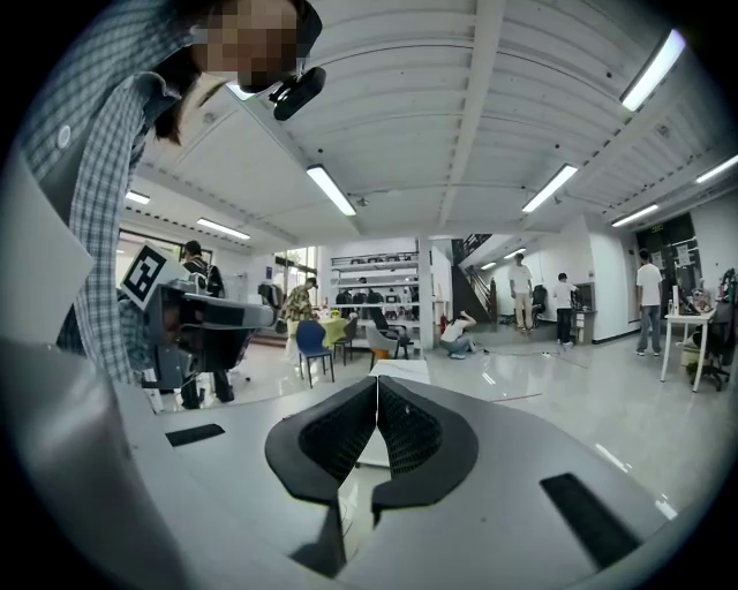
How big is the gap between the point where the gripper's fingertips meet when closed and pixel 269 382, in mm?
2608

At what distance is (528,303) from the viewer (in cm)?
314.6

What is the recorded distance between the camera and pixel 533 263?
407.1 centimetres

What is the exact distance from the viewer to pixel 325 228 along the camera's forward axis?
383.1 centimetres

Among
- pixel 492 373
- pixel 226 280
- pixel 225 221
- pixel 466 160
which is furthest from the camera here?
pixel 226 280

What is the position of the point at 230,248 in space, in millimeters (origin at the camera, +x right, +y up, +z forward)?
(-4050, 1278, 3863)

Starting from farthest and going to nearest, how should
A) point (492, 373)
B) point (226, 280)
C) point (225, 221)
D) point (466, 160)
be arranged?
point (226, 280) → point (225, 221) → point (492, 373) → point (466, 160)

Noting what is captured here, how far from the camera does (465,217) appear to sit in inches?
132.34

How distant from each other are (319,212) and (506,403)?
4.014 meters

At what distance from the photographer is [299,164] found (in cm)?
164.4

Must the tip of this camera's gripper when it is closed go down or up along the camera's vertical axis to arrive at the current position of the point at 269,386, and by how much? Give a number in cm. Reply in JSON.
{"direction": "down", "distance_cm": 111.4}

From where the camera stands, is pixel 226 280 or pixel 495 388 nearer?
pixel 495 388

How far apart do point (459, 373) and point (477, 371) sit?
0.290 m

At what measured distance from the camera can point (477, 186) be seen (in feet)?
7.294

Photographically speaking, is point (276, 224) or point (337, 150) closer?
point (337, 150)

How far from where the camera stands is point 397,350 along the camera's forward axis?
1840mm

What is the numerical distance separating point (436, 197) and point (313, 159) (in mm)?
2097

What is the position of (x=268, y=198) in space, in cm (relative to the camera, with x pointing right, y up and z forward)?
(-184.9, 162.5, 244.3)

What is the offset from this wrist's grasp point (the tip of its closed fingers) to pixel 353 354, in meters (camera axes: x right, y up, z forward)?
(-0.474, -1.133, 3.238)

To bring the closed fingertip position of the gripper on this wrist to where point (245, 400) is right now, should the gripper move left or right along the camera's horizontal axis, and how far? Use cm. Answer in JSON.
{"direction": "left", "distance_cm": 142.9}

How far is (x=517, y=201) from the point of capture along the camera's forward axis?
98.10 inches

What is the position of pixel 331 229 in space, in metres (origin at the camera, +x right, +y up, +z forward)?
(-1.089, 1.537, 3.907)

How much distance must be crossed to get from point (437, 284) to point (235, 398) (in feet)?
17.990

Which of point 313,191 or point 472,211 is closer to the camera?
point 313,191

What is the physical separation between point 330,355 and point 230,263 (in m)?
4.199

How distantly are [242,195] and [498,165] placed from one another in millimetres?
3896

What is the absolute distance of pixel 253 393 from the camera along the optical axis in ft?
5.321
